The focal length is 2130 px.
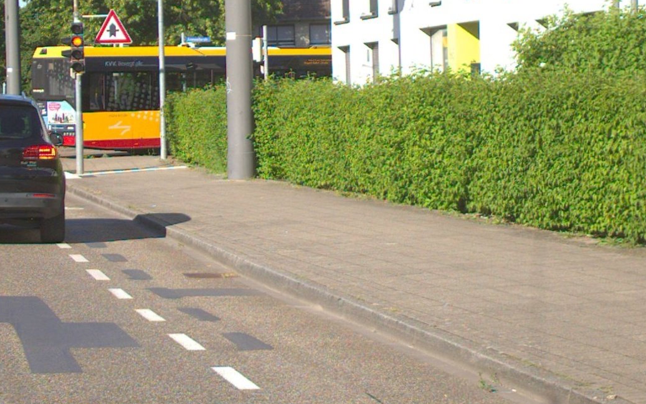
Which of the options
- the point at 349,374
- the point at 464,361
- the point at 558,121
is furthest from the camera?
the point at 558,121

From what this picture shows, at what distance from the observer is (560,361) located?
459 inches

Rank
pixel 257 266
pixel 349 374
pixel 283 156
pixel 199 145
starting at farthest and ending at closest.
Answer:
pixel 199 145
pixel 283 156
pixel 257 266
pixel 349 374

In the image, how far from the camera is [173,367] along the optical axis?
483 inches

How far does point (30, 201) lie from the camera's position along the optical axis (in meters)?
22.6

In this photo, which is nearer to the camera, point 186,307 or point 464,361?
point 464,361

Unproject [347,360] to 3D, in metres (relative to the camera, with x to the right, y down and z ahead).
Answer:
(0.14, 0.93, 12.72)

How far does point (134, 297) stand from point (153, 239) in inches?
263

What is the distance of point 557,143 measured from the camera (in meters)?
21.4

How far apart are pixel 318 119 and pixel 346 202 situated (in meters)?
7.00

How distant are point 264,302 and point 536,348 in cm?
434

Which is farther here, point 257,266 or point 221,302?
point 257,266

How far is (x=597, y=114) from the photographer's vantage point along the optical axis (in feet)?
65.6

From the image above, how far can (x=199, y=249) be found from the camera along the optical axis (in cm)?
2205

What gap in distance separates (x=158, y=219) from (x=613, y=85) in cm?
888

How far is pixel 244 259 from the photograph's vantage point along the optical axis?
20.6 meters

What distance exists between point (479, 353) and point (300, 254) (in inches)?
277

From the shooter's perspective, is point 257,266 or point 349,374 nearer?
point 349,374

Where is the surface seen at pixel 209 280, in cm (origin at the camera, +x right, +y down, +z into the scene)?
(-99, 68, 1866)

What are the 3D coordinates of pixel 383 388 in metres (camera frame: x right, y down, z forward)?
(0.32, 0.98, 11.40)

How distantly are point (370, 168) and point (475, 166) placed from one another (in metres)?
6.11

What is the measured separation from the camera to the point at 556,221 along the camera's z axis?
21.5m

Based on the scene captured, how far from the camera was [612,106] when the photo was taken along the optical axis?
19714 millimetres
